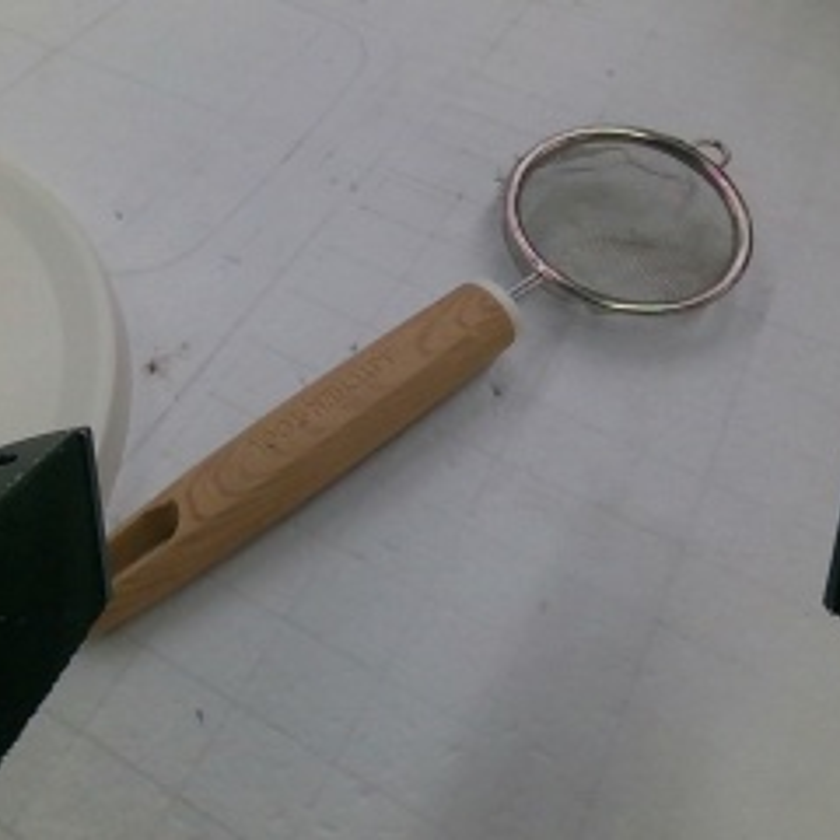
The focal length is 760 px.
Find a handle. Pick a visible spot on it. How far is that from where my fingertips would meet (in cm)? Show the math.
Where the fingertips would meet: at (457, 470), depth: about 11.4 cm
Handle: at (295, 449), depth: about 16.8 cm
Ahead = object depth - fingertip depth = 16.8 - 11.4 = 5.4 cm
Right of the fingertips: about -3.1 cm
Down from the fingertips: about -0.1 cm
Distance = sqrt(ahead^2 + right^2 + down^2) = sqrt(5.4^2 + (-3.1)^2 + (-0.1)^2) = 6.2 cm
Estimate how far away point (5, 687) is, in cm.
7.2
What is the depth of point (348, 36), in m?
0.287
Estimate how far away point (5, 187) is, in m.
0.218
